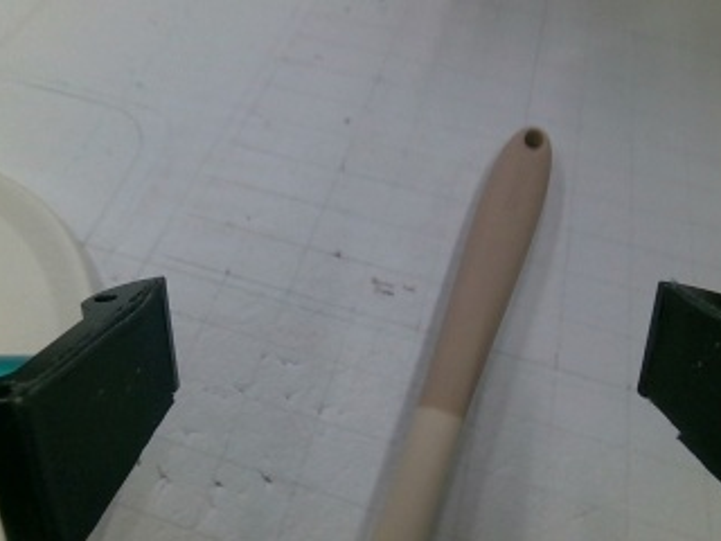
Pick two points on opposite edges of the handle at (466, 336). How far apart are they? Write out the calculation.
Actual size ≈ 1.5 cm
Opposite edges: (443, 329), (490, 345)
Size in the image = √((490 − 443)² + (345 − 329)²) = 50 px
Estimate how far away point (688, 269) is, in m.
0.183
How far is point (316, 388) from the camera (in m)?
0.156
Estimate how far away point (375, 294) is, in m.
0.174
